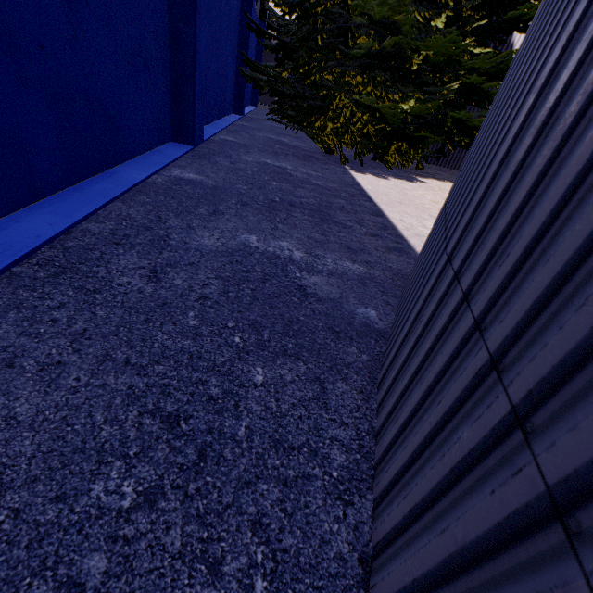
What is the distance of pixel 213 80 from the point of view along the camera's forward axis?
32.1ft

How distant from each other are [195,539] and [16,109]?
3.62m

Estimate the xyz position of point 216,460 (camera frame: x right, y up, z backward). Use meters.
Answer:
(-0.38, -0.77, -1.40)

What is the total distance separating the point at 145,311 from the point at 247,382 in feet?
3.06

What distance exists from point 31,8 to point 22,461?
370 centimetres

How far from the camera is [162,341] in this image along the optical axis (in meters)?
1.92

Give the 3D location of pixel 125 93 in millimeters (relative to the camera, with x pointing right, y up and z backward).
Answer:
(-2529, 3009, -4387)

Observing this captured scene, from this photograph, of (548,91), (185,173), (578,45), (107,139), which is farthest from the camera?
(185,173)

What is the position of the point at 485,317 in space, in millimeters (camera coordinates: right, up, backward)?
(603, -67, -948)

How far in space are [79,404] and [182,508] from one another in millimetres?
743

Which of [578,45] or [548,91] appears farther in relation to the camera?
[548,91]

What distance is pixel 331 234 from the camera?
13.4 feet

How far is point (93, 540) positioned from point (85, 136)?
4.22m

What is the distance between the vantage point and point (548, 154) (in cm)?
90

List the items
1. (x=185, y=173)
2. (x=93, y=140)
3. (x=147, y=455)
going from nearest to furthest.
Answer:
1. (x=147, y=455)
2. (x=93, y=140)
3. (x=185, y=173)

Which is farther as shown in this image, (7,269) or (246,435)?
(7,269)

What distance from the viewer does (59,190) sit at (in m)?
3.30

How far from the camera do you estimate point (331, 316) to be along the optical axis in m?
2.53

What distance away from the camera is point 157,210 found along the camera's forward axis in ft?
11.7

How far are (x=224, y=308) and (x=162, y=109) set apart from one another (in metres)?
5.60

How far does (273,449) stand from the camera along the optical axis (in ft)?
4.89

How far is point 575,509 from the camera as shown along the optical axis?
1.60ft

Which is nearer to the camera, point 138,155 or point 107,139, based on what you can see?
point 107,139
